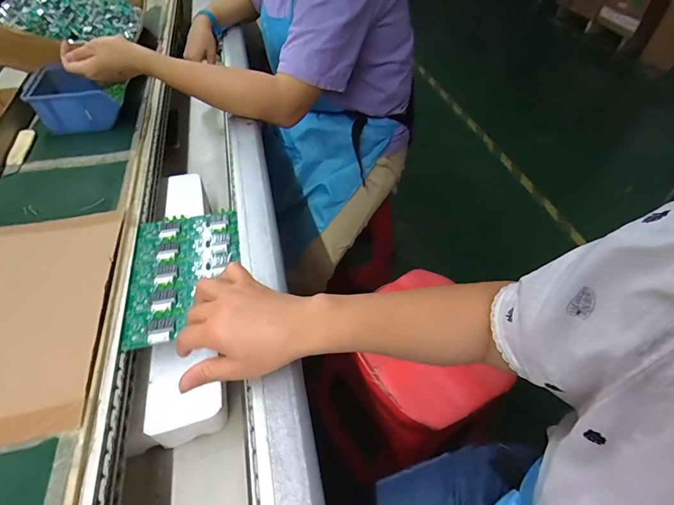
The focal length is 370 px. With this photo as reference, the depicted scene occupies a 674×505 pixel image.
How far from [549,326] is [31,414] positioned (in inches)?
17.13

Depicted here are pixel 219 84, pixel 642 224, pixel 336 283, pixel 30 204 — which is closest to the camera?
pixel 642 224

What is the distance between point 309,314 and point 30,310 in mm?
314

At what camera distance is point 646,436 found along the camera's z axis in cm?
21.2

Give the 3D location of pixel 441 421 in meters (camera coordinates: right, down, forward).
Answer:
(0.176, 0.285, 0.630)

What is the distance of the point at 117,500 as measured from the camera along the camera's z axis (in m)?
0.33

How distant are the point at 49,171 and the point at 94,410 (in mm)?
401

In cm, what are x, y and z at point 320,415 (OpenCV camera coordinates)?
(-4.3, 41.2, 94.3)

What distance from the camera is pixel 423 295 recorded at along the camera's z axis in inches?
13.92

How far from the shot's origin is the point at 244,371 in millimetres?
332

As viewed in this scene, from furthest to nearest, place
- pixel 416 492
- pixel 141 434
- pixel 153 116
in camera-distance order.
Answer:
1. pixel 153 116
2. pixel 416 492
3. pixel 141 434

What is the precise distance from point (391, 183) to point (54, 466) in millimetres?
819

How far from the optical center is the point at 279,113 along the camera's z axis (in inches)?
25.32

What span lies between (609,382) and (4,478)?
45.1 cm

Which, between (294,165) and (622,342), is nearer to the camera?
(622,342)

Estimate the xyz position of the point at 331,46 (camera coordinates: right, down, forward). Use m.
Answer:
(-0.009, -0.352, 0.639)

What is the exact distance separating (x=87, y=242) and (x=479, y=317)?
1.495 ft

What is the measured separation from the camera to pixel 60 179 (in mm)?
543

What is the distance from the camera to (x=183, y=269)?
1.489 feet

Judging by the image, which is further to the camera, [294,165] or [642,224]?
[294,165]

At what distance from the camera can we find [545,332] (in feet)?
0.88

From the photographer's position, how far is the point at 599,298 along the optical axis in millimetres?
240
